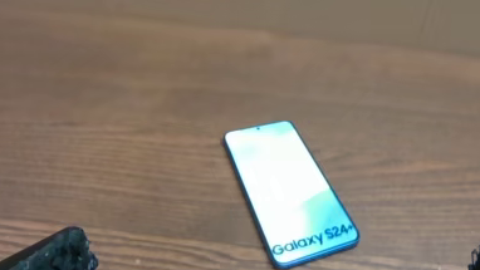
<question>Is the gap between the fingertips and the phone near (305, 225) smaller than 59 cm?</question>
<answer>Yes</answer>
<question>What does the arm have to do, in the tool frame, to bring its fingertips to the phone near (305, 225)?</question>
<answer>1.2 cm to the right; 16.2 cm down; 18.6 cm forward</answer>
